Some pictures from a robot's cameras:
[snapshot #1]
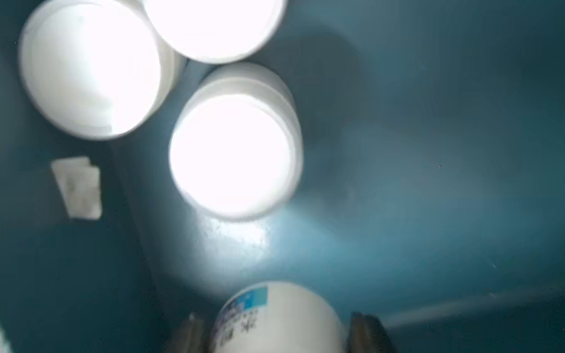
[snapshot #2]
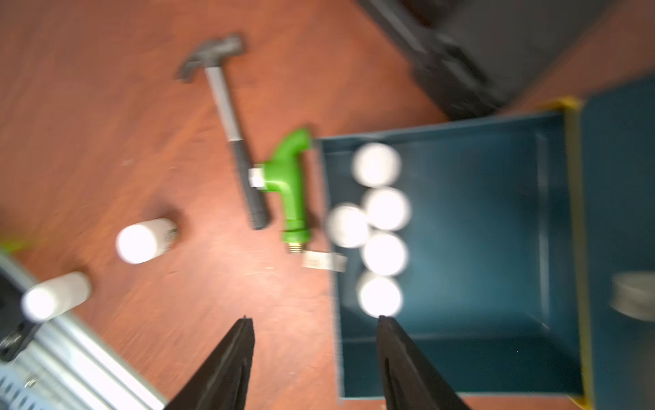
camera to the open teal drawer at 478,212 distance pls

About 21.5 centimeters

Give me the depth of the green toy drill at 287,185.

About 20.4 centimeters

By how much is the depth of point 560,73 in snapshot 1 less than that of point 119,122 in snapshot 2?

9.6 centimeters

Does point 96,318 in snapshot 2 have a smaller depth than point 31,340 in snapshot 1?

No

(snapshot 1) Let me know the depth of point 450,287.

About 16.7 centimeters

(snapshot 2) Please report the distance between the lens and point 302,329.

About 23.8 centimeters

